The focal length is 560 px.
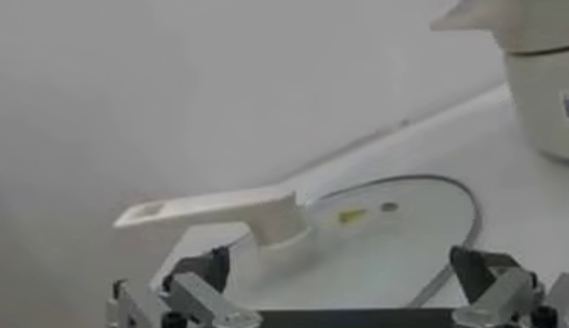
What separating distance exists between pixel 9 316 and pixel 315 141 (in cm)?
54.8

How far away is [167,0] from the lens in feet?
2.417

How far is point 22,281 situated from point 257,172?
1.317ft

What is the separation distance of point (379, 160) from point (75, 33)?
444 millimetres

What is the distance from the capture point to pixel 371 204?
18.14 inches

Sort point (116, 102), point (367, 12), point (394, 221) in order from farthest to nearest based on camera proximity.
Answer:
point (116, 102)
point (367, 12)
point (394, 221)

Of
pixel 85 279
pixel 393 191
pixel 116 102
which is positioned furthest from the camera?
pixel 85 279

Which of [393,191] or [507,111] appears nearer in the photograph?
[393,191]

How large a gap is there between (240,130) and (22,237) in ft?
1.210

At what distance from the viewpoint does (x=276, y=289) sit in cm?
42.6

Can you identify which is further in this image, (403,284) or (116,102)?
(116,102)

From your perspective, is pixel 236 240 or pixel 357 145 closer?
pixel 236 240

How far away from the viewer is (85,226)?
837mm

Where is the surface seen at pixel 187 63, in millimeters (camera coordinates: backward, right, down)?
(-757, -130, -136)

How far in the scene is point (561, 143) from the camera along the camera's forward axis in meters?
0.374

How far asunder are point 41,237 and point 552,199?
2.385ft

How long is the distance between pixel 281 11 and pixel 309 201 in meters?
0.268

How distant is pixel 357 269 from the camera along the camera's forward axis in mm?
395

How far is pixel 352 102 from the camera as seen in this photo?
0.750 m

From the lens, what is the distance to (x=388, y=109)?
2.450ft

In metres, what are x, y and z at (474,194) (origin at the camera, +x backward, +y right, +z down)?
(-0.421, 0.144, 0.023)

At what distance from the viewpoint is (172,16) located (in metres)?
0.741

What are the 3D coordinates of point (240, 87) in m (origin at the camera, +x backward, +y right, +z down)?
(-0.759, -0.059, -0.104)
